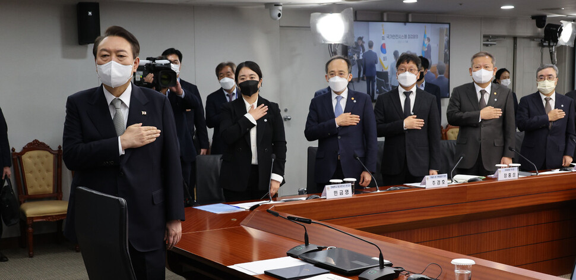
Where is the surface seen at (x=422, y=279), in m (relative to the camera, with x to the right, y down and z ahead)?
(0.40, 0.42, 1.75)

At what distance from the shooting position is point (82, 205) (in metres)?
1.74

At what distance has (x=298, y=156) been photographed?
7422 millimetres

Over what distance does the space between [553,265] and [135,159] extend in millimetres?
3203

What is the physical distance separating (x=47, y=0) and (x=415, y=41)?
15.4ft

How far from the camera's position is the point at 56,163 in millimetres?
5680

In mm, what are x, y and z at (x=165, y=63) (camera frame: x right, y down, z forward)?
(-794, -492, 3793)

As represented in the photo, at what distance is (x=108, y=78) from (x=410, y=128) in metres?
2.51

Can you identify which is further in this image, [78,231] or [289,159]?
[289,159]

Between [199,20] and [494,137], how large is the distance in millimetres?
3490

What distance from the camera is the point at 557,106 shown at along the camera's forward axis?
5.27 metres

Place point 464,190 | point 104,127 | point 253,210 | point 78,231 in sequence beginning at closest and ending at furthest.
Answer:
point 78,231
point 104,127
point 253,210
point 464,190

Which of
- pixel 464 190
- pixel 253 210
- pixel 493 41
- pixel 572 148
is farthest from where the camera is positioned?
pixel 493 41

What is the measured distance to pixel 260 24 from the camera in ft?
22.4

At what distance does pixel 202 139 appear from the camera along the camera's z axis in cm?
543

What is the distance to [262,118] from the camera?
147 inches

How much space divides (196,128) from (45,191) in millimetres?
1580

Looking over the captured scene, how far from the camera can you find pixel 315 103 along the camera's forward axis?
418cm

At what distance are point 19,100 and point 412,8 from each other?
4.82 meters

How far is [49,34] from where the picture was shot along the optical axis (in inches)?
224

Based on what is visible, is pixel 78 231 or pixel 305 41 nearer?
pixel 78 231

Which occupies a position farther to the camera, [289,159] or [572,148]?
[289,159]

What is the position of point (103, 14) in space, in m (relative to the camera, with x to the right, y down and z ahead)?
(-1.87, -1.27, 5.94)
